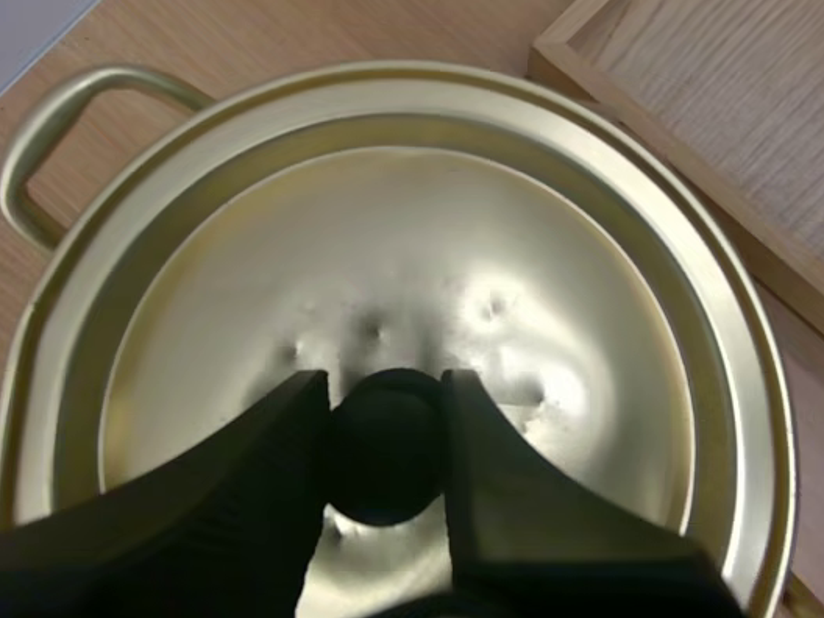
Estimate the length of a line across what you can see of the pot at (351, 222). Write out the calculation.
Actual size ~ 16.6 cm
Edge pixels: (44, 277), (778, 361)
Apparent size = sqrt((778 - 44)**2 + (361 - 277)**2) = 739 px
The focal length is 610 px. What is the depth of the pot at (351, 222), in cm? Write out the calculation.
Depth = focal length * actual size / apparent size = 610 * 16.6 / 739 = 13.7 cm
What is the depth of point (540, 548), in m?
0.056
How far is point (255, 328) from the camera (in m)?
0.144
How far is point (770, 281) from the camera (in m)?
0.198
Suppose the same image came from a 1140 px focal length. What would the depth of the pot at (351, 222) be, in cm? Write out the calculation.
Depth = focal length * actual size / apparent size = 1140 * 16.6 / 739 = 25.6 cm
